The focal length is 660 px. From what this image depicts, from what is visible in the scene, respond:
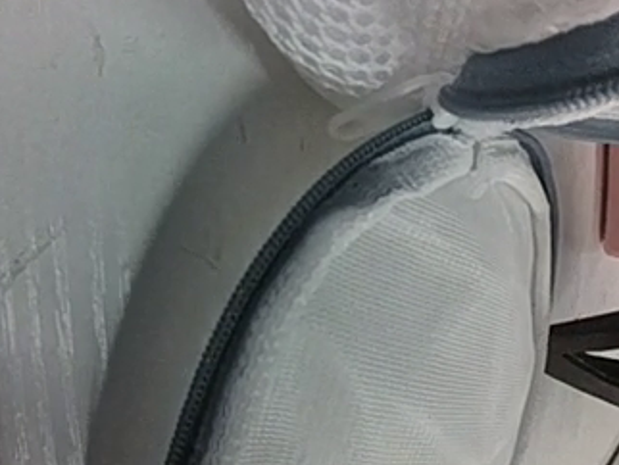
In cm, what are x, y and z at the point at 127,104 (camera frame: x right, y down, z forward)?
(-2.5, -1.8, 8.8)

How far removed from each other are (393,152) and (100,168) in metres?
0.056

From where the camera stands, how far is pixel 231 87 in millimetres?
103

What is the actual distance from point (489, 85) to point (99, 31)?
5.5 cm

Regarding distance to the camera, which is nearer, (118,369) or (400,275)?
(118,369)

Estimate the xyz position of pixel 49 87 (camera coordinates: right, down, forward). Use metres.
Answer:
(-0.033, -0.019, 0.078)

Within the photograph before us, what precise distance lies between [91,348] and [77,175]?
0.95 inches

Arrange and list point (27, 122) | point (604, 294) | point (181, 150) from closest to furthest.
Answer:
point (27, 122) → point (181, 150) → point (604, 294)

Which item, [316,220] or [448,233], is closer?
[316,220]

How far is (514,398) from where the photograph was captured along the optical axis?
18.6 centimetres

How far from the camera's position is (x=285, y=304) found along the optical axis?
0.104m

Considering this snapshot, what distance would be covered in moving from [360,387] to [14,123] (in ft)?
0.260

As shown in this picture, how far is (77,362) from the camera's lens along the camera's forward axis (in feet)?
0.281

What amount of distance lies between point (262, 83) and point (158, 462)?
0.211 feet

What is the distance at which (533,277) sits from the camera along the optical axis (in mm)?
186

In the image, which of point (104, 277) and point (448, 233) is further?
point (448, 233)

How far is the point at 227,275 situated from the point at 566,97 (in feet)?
0.194

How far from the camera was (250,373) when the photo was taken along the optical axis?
100 mm

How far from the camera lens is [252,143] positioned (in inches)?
4.26

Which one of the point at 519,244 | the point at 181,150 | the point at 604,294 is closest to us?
the point at 181,150

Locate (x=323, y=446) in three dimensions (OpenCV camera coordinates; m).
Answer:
(0.003, 0.039, 0.117)

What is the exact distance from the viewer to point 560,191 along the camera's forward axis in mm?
239

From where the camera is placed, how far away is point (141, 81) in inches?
3.51
